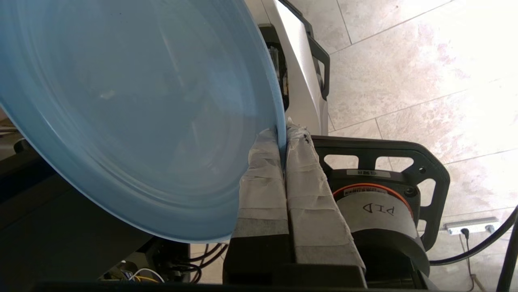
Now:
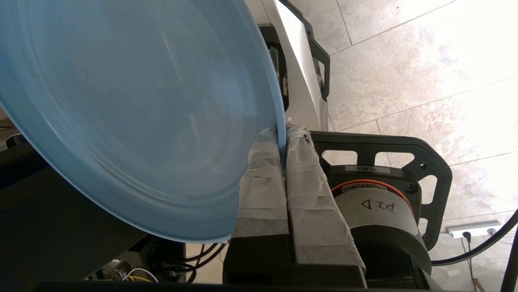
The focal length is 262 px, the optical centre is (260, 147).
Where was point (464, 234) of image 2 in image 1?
[463, 231]
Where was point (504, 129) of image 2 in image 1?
[502, 127]
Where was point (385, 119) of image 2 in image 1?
[384, 117]
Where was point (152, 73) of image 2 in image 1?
[162, 85]
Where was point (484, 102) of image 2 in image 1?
[482, 101]
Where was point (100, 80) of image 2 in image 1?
[112, 91]
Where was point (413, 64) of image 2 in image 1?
[412, 63]
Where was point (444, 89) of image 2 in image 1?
[443, 88]
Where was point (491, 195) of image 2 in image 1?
[489, 192]
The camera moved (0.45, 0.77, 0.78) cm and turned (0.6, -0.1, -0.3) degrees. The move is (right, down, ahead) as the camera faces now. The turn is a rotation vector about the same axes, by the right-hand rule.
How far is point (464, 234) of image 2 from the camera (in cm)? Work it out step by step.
Same point in image 1: (463, 231)
Lens distortion: small
Corrected for the turn = (463, 231) rotated by (-0.6, 0.1, 0.3) degrees = (464, 235)
Disparity in y = 235 - 234 = 1 px, too small to triangulate
Estimated depth: about 137.7 cm
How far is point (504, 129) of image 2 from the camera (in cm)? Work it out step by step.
Same point in image 1: (502, 127)
Lens distortion: small
Corrected for the turn = (502, 127) rotated by (-0.6, 0.1, 0.3) degrees = (503, 131)
Disparity in y = 131 - 129 = 2 px, too small to triangulate
Estimated depth: about 102.6 cm
